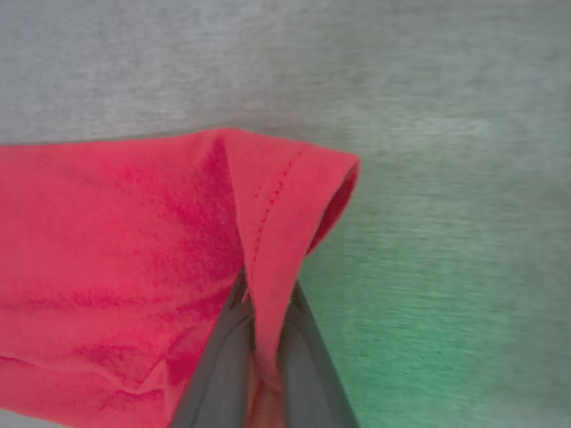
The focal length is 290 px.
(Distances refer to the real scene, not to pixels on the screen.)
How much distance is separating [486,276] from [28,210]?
0.179m

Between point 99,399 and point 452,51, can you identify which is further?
point 99,399

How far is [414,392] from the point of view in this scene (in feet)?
0.337

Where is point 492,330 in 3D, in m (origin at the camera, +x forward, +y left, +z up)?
(0.099, -0.066, -0.038)

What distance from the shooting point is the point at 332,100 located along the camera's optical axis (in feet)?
0.330

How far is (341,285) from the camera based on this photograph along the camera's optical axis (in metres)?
0.103

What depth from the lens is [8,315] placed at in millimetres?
126

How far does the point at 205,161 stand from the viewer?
0.333 ft

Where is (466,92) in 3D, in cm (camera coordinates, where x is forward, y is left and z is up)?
(9.6, -5.7, 3.8)

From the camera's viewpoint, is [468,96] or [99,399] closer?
[468,96]

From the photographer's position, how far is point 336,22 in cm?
10.0

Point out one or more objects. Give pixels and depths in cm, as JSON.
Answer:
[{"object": "garment", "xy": [60, 249], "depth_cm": 11.8}]

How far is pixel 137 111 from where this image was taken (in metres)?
0.111

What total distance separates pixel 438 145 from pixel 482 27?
0.040 metres

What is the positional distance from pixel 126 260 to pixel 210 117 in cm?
6.6

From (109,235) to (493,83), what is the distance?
0.481 ft

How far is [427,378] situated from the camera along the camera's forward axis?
0.102 metres
